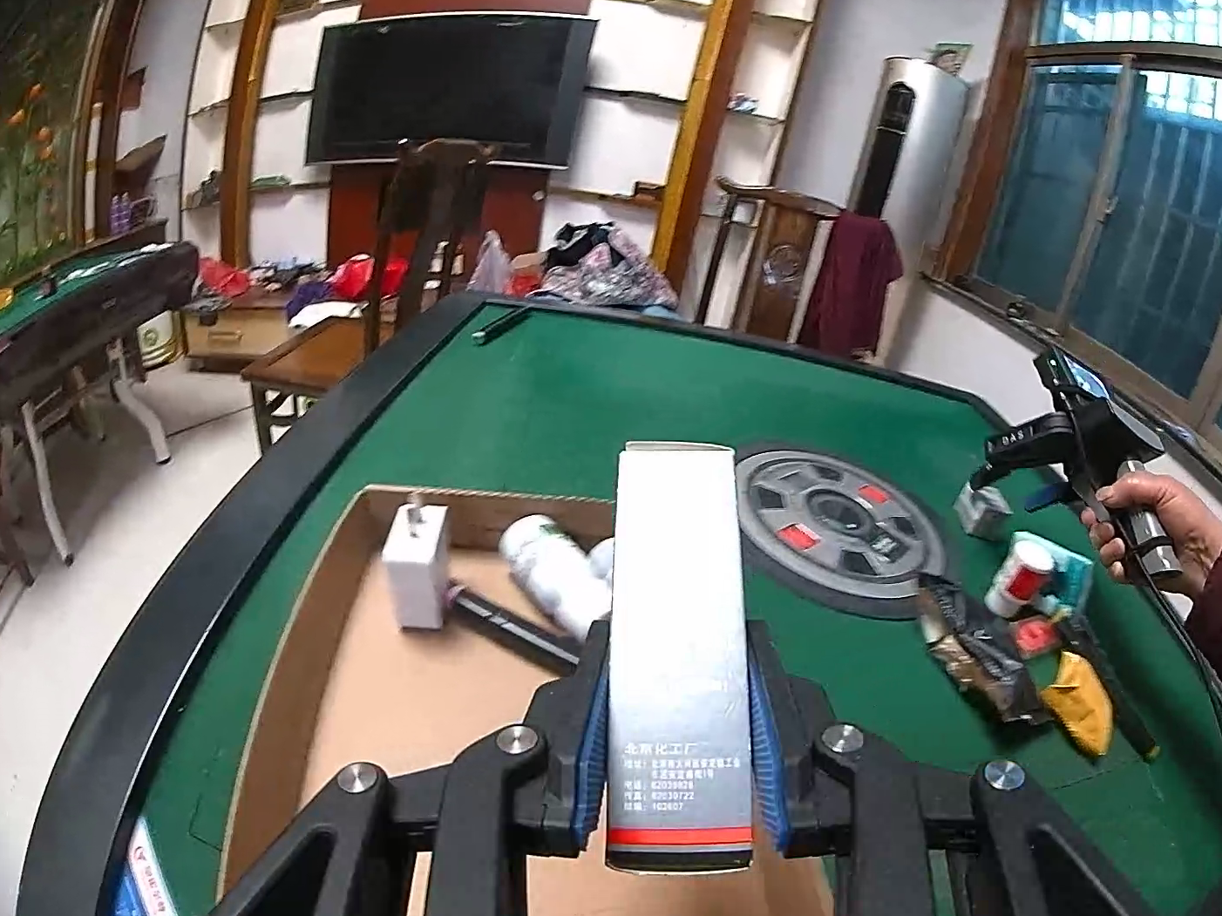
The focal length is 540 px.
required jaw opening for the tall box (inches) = 1.1
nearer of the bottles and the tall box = tall box
